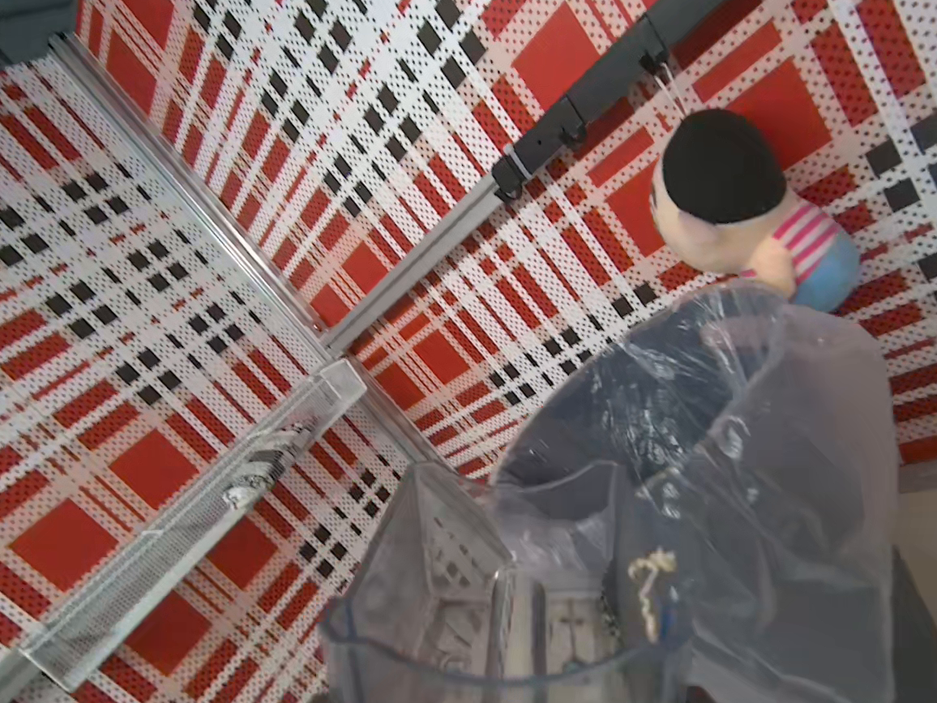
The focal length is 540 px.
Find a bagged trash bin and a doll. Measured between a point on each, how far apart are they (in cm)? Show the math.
Bagged trash bin: pixel (738, 401), depth: about 27.1 cm
Doll: pixel (738, 225), depth: about 39.3 cm
Offset across the image: about 13.4 cm
Depth offset = 39.3 - 27.1 = 12.2 cm
Straight-line distance = sqrt(offset across the image^2 + depth offset^2) = sqrt(13.4^2 + 12.2^2) = 18.1 cm
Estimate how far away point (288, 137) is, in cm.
66.7
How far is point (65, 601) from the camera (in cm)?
59.1
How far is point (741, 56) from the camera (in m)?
0.428
